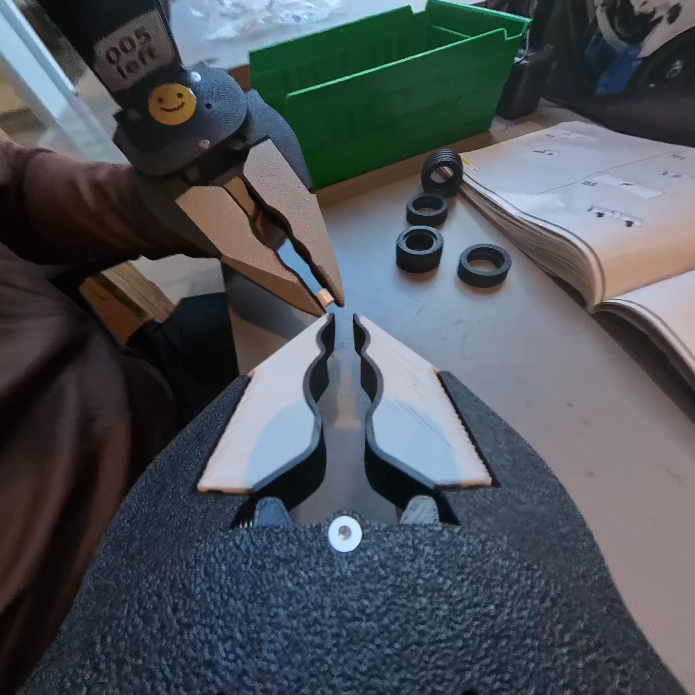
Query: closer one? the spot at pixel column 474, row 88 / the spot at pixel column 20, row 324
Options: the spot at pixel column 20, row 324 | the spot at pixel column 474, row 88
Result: the spot at pixel column 20, row 324
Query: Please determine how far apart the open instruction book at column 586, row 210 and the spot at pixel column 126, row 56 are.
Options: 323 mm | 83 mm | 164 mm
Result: 323 mm
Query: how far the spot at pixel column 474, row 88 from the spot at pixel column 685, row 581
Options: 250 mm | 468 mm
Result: 468 mm
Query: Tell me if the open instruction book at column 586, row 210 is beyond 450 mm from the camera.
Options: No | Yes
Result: No
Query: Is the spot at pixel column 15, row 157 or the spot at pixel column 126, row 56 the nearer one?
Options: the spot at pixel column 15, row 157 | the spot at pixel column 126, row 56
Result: the spot at pixel column 126, row 56
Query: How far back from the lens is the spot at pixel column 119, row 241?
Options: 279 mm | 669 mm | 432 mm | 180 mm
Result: 279 mm
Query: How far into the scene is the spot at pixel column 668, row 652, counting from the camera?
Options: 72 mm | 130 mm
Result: 130 mm
